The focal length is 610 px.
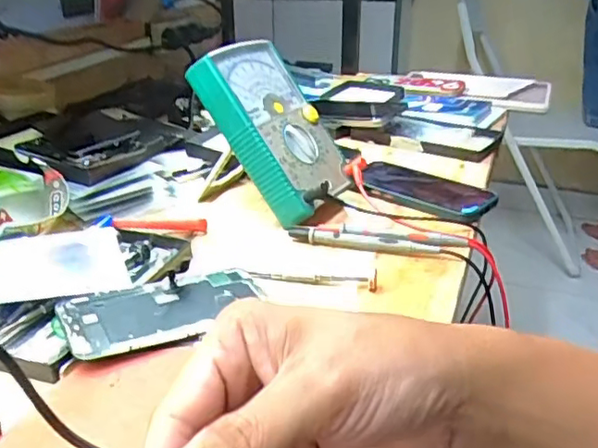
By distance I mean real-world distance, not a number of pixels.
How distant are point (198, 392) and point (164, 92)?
0.858 m

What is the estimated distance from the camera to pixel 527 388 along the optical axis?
0.760 feet

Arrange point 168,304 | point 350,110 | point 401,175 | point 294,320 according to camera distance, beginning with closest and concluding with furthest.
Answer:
1. point 294,320
2. point 168,304
3. point 401,175
4. point 350,110

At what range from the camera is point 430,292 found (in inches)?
18.21

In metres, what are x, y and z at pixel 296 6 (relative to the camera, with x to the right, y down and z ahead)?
(-0.010, -0.930, 2.603)

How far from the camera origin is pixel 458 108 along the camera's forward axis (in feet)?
2.941

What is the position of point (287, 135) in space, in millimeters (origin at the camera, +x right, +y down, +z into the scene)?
(-11, -82, 566)

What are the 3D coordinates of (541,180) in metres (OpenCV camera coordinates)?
(0.891, -0.162, 2.245)

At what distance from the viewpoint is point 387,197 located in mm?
626

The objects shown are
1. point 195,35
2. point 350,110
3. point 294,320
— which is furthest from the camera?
point 195,35

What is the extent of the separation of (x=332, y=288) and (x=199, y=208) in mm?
210

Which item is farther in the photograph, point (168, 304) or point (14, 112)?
point (14, 112)

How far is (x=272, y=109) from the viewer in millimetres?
571

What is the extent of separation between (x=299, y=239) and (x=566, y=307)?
1487mm

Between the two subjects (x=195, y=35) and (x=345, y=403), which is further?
(x=195, y=35)

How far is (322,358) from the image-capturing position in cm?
19.9

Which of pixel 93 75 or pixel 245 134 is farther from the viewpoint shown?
pixel 93 75

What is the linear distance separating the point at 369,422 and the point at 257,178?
1.234 ft

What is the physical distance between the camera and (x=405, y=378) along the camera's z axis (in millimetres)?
203

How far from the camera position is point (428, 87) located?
0.998m

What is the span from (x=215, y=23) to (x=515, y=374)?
115.7cm

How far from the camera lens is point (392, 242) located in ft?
1.701

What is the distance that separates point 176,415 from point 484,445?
0.386 feet
